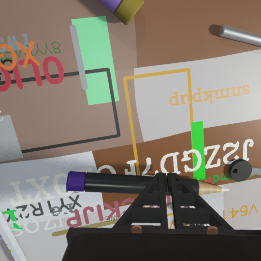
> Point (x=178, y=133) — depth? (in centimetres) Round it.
16 centimetres
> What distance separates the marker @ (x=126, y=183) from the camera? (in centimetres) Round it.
16 centimetres
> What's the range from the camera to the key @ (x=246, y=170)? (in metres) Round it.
0.17 metres
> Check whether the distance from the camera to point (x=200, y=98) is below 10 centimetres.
no
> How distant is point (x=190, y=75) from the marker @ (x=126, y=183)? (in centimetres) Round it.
9 centimetres
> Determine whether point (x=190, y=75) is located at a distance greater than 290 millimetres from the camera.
no
